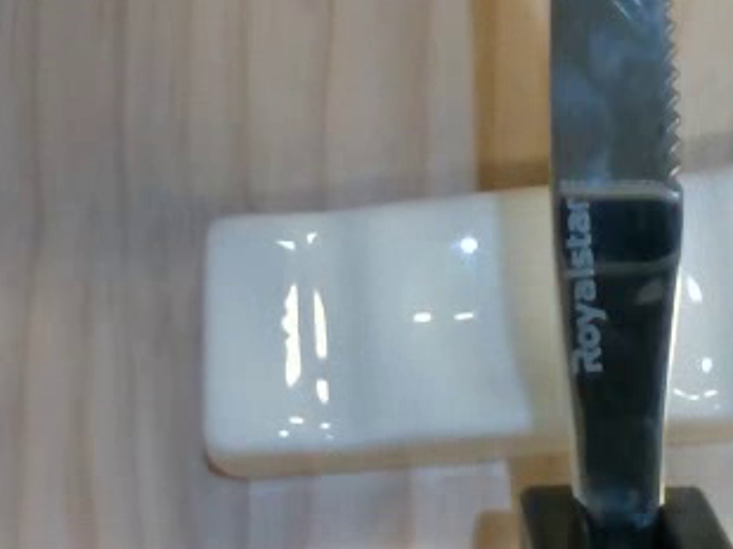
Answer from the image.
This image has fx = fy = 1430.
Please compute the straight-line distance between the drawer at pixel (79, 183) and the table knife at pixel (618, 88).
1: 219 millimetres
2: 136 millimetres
2
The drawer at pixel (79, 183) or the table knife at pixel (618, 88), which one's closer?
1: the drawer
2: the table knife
2
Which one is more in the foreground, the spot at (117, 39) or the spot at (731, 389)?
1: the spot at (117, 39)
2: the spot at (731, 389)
2
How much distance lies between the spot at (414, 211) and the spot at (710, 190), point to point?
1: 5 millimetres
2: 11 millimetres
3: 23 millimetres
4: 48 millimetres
4
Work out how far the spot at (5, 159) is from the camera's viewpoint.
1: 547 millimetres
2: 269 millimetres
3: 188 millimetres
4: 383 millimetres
2
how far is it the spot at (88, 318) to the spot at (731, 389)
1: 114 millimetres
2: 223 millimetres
1
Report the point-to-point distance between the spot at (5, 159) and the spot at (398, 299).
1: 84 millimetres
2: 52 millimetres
1
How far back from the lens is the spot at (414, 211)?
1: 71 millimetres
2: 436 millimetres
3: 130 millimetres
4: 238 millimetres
4
